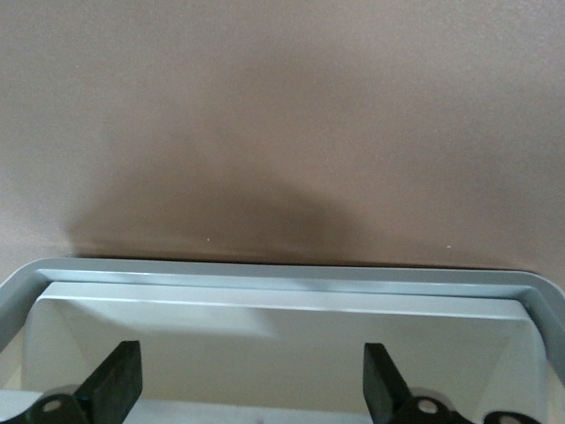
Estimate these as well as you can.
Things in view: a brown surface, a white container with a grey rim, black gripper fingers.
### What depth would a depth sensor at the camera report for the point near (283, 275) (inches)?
about 7.6 inches

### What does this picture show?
A white, hollow, box-like object with a rounded grey rim sits against a plain brownish surface with a soft shadow on it, with two black gripper fingers at the bottom edge.

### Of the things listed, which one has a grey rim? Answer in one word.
Container

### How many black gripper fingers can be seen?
There are two black gripper fingers.

